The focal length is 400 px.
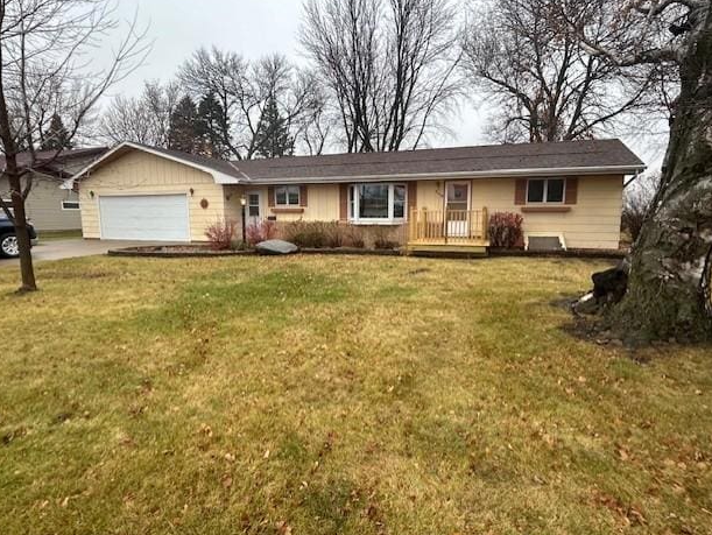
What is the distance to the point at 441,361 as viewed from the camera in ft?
13.1

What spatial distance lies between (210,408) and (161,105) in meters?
32.6

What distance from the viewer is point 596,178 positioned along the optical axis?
11122 millimetres

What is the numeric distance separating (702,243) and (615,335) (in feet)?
4.24

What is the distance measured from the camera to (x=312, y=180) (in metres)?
13.6

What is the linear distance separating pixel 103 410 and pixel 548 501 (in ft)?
10.3

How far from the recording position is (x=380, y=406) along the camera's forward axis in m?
3.17

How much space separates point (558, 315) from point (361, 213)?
9.03 m

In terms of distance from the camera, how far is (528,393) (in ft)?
11.0

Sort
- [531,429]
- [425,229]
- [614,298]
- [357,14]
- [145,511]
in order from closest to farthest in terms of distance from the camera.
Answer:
[145,511]
[531,429]
[614,298]
[425,229]
[357,14]

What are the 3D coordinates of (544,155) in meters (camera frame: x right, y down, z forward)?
(5.79, -3.44, 12.11)

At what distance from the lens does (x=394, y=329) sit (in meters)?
4.87

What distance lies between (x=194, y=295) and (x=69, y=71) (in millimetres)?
3965

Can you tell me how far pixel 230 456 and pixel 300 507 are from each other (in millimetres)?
661

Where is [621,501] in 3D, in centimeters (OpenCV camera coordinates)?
(145, 128, 216)

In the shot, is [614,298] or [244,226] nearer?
[614,298]

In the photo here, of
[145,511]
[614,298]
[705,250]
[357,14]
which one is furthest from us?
[357,14]

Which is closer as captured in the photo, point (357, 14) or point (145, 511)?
point (145, 511)

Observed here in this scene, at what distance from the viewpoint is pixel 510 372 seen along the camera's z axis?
3.74m

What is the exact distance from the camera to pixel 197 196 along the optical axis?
14.1m

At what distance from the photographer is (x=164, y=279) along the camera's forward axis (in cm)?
784

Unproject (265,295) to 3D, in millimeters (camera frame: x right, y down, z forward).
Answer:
(-1463, 449, 6429)

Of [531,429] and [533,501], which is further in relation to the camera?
[531,429]
